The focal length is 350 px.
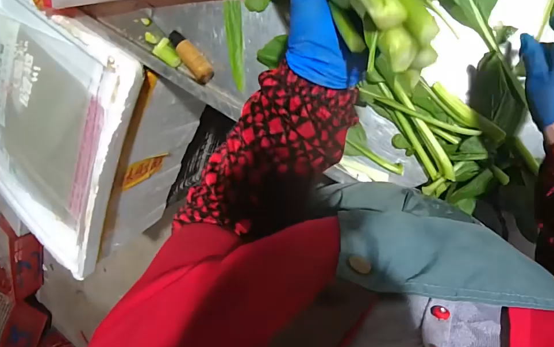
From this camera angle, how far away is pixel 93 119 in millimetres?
523

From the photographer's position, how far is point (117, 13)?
1.574 feet

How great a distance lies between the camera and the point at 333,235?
23.4cm

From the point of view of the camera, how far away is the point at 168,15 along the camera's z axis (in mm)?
462

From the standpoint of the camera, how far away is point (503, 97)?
0.351 meters

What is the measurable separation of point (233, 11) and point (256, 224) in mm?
289

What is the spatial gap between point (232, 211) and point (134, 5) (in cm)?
37.2

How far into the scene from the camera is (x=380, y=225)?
0.793 feet

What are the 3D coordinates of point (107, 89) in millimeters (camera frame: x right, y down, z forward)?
(-266, -121, 488)

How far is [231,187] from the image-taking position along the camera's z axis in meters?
0.310

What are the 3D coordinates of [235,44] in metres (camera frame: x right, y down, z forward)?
(-0.059, -0.170, 0.448)

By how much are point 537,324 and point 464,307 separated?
54 mm

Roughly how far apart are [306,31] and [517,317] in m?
0.256

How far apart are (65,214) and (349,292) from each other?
24.38 inches

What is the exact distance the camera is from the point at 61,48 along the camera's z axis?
0.509 metres

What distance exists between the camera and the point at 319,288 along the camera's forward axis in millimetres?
198

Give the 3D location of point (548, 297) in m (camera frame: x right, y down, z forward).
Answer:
(0.182, 0.092, 0.180)
